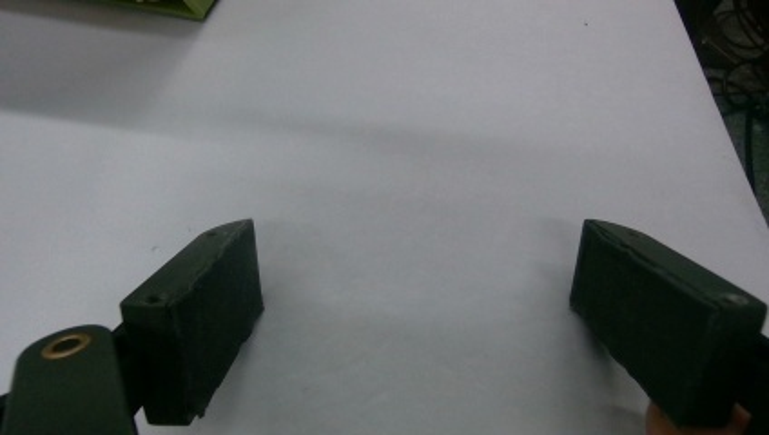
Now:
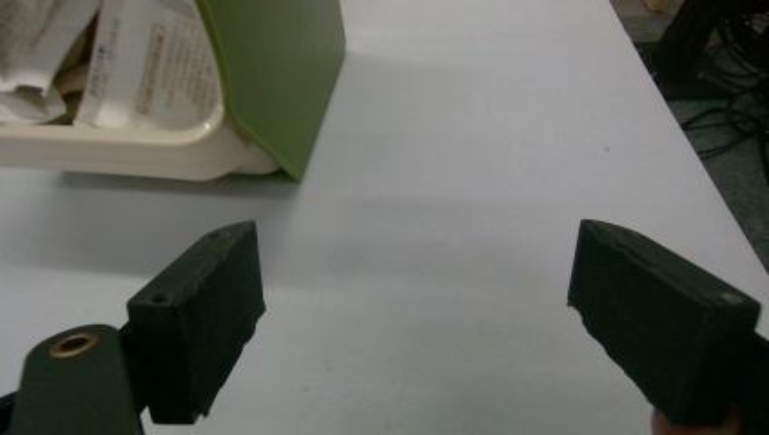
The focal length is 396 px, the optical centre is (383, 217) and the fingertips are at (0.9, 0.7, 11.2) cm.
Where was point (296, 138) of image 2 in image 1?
out of view
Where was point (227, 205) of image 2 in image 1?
[113, 39]
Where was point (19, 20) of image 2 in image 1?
out of view
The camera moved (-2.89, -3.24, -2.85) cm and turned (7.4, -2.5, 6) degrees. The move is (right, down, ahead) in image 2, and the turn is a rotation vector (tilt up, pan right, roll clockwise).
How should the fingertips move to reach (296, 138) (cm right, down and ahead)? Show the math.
Match in image 1: out of view, so can't triangulate
Depth ≈ 18.2 cm
Right of the camera = (x - centre x) * depth / focal length = (296 - 383) * 18.2 / 396 = -4.0 cm
Down from the camera = (y - centre y) * depth / focal length = (138 - 217) * 18.2 / 396 = -3.6 cm
From the fingertips = (right, down, depth) - fingertips = (-4.0, -3.6, 18.2) - (0.9, 0.7, 11.2) = (-4.9, -4.3, 7.0) cm
Between the fingers? no
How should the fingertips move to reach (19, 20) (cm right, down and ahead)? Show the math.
Match in image 1: out of view, so can't triangulate
Depth ≈ 13.6 cm
Right of the camera = (x - centre x) * depth / focal length = (19 - 383) * 13.6 / 396 = -12.5 cm
Down from the camera = (y - centre y) * depth / focal length = (20 - 217) * 13.6 / 396 = -6.8 cm
From the fingertips = (right, down, depth) - fingertips = (-12.5, -6.8, 13.6) - (0.9, 0.7, 11.2) = (-13.4, -7.5, 2.4) cm
Between the fingers? no
